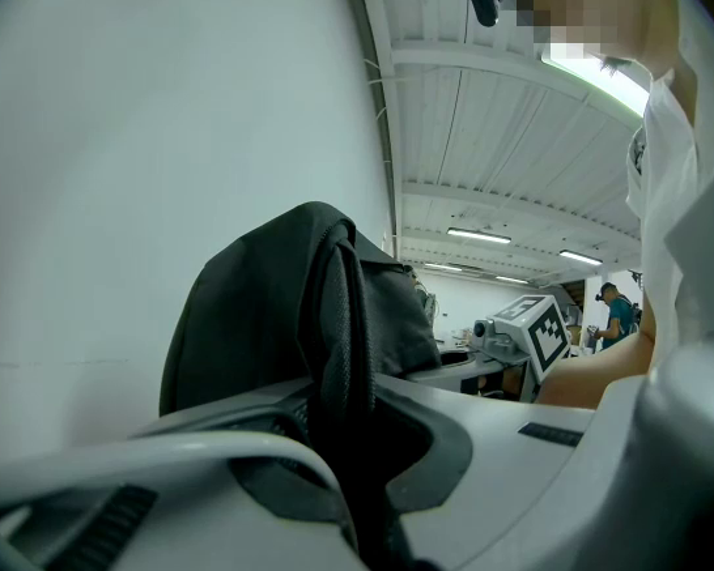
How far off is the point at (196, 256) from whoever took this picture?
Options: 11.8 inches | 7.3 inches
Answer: 11.8 inches
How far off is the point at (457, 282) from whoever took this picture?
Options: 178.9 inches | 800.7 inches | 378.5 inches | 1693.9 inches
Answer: 178.9 inches
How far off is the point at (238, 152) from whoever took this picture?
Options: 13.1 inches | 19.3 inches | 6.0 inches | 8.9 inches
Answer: 13.1 inches
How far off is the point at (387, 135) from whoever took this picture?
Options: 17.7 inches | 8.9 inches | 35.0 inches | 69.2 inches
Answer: 69.2 inches
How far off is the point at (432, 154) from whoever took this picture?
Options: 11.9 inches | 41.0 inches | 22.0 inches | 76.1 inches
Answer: 76.1 inches
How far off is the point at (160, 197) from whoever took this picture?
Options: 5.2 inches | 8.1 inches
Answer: 8.1 inches
